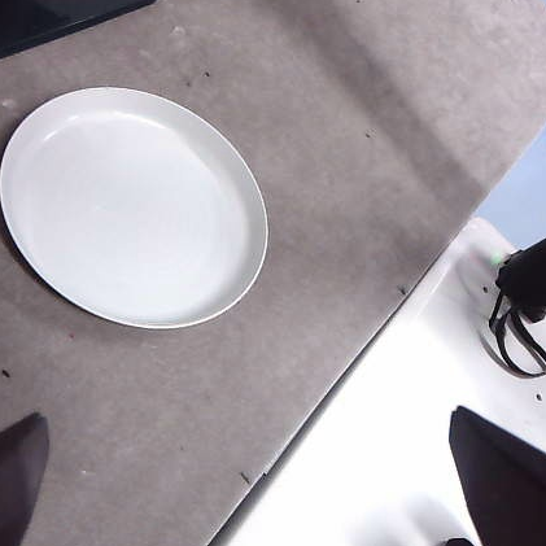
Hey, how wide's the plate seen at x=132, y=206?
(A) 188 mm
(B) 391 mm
A
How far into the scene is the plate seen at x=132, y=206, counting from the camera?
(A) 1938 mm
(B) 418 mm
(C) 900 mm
B
